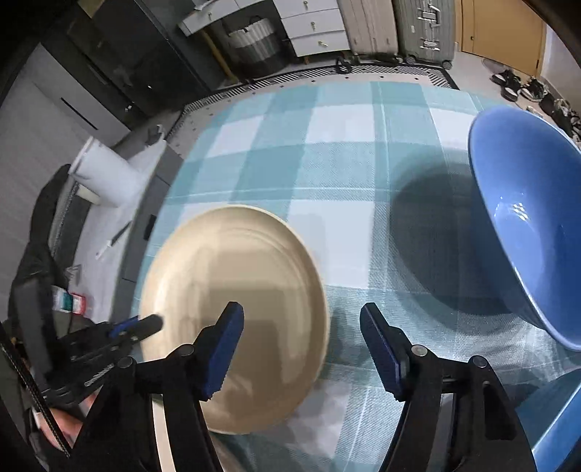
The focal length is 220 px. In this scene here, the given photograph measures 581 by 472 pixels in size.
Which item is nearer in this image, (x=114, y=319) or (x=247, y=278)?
(x=247, y=278)

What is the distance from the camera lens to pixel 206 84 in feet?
4.059

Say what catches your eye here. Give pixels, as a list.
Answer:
- blue bowl (526,225)

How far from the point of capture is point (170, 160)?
21.94 inches

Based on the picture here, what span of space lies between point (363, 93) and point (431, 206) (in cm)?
19.4

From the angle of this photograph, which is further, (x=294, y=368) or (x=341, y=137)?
(x=341, y=137)

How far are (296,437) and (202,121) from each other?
5.251 ft

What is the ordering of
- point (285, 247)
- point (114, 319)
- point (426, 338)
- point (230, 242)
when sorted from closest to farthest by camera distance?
1. point (426, 338)
2. point (285, 247)
3. point (230, 242)
4. point (114, 319)

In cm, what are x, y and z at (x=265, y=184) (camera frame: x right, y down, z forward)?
(-3.8, -7.2, 23.1)

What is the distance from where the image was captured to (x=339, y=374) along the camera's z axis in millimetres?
151

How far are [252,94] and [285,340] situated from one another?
4.763ft

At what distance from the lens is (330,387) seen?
0.487 ft

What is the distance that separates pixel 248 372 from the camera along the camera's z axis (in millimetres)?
166

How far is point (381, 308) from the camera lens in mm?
159

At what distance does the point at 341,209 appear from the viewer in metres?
0.195

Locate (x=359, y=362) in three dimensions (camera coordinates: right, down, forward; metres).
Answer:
(0.045, 0.083, 0.150)

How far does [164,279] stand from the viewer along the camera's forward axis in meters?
0.206

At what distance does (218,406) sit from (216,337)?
130 millimetres
